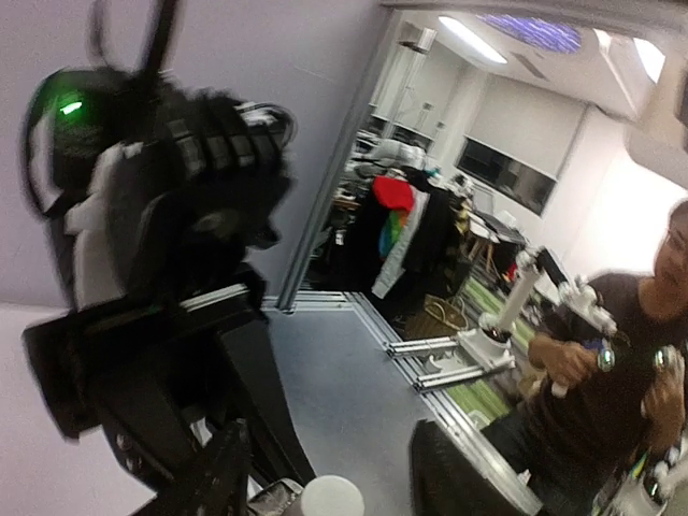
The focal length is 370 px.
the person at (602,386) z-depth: 0.69 m
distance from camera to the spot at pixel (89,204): 0.08 m
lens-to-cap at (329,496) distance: 0.07 m
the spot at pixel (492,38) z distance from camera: 3.25 m
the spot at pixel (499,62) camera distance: 3.87 m
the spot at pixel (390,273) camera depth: 1.48 m
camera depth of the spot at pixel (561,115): 3.80 m
